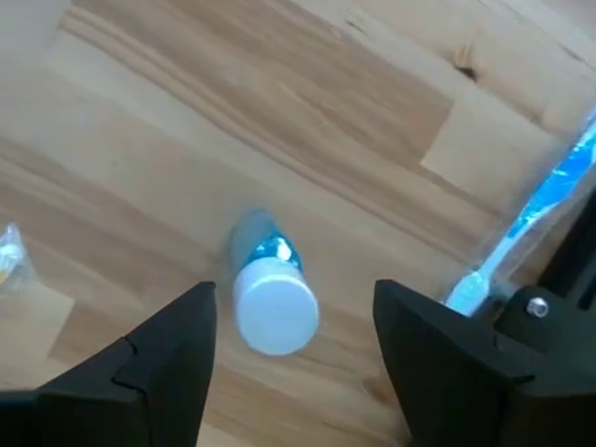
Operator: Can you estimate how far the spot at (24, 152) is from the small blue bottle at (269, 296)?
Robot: approx. 13.6 cm
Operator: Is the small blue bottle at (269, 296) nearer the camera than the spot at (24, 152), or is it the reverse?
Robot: the small blue bottle at (269, 296)
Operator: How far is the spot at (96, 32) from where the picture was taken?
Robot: approx. 17.0 cm
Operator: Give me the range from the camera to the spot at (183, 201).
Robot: approx. 18.9 cm
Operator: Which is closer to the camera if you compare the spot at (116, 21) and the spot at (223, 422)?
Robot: the spot at (116, 21)
